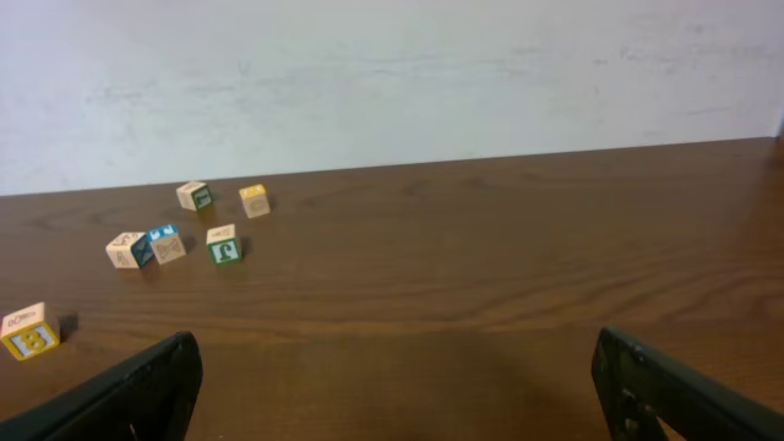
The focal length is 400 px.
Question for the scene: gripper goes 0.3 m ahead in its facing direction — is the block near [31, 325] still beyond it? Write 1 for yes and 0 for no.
0

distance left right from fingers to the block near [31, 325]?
0.296 m left

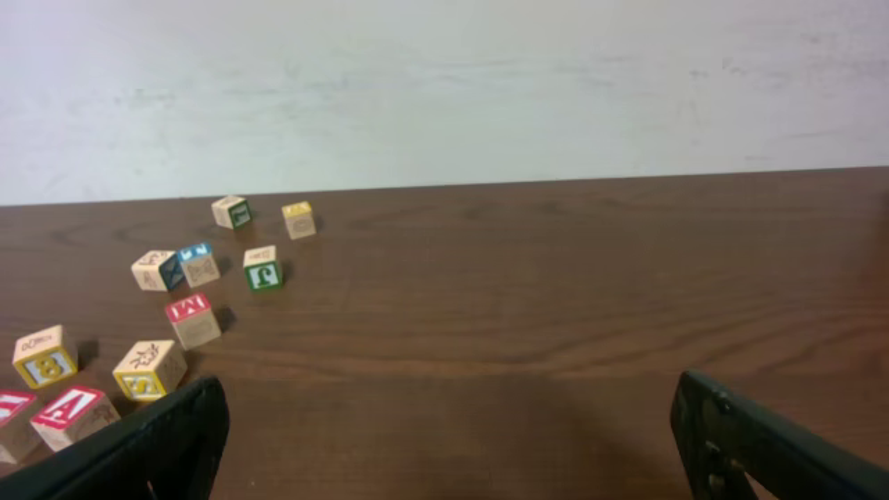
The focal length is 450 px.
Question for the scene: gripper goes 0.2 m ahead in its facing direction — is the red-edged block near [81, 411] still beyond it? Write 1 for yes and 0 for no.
0

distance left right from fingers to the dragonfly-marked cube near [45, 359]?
0.295 m left

